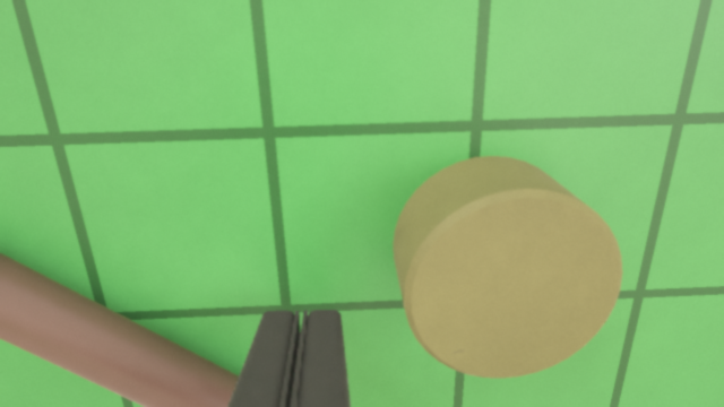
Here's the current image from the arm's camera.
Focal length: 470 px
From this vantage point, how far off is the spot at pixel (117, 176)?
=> 102mm
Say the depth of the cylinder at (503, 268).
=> 88mm
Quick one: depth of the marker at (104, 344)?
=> 103mm
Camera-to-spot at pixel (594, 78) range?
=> 99mm
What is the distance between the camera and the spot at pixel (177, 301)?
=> 114mm
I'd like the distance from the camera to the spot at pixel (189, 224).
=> 107mm
